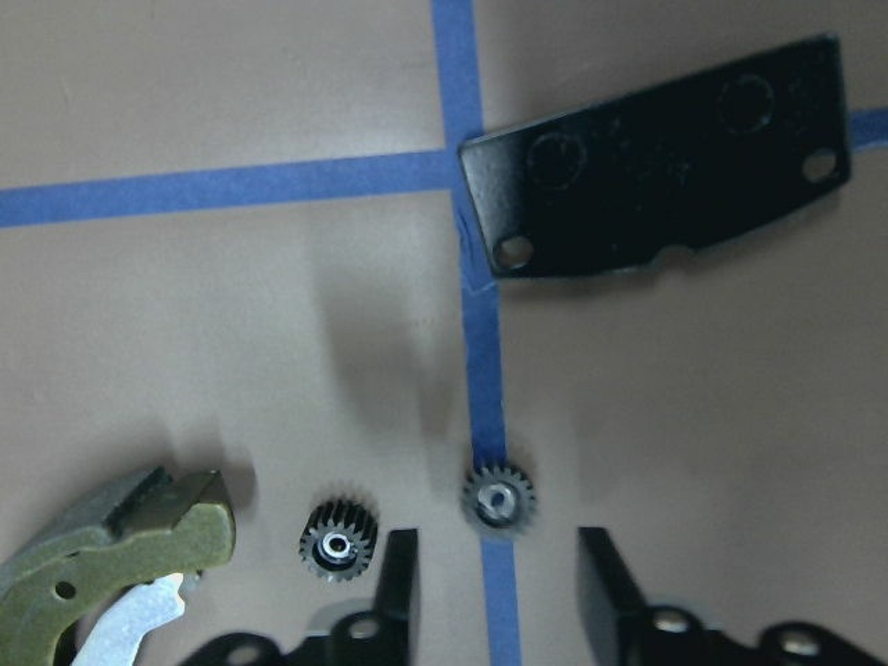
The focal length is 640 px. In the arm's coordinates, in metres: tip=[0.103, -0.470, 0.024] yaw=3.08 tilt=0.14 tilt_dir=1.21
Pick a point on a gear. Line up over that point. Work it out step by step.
Gear: pixel (337, 541)
Where the gripper would land: (494, 504)
Error right in the image: about -0.046 m
Error up in the image: about -0.010 m
Image right, in the arm's axes = (cos(yaw), sin(yaw)) = (cos(3.08), sin(3.08)) = (-0.998, 0.062)
Image up, in the arm's axes = (-sin(yaw), cos(yaw)) = (-0.062, -0.998)
Move = error right * image right + error up * image up = -0.046 * (-0.998, 0.062) + (-0.010) * (-0.062, -0.998) = (0.047, 0.007) m
New position = tip + move = (0.103, -0.470) + (0.047, 0.007) = (0.150, -0.463) m
Length of the move = sqrt(0.047^2 + 0.007^2) = 0.048 m
Lined up before moving (within 0.02 m)? 0.048 >= 0.02, so no
